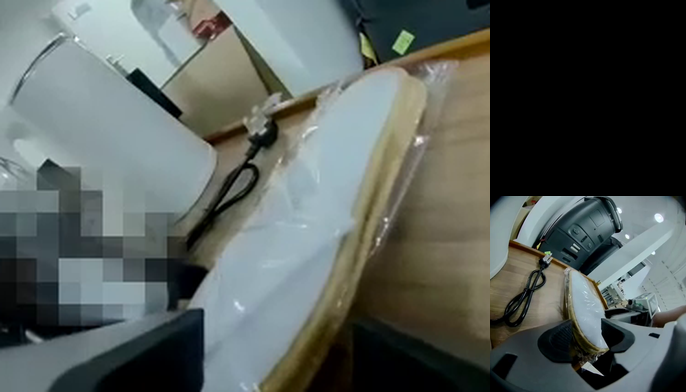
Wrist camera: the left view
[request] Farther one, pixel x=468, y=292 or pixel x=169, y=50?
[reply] pixel x=169, y=50
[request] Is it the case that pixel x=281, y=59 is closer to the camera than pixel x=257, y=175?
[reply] no
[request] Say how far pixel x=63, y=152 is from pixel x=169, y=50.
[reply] 49.6 inches
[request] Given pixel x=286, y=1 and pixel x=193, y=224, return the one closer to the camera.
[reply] pixel x=193, y=224
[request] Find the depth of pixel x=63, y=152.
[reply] 11.8 inches
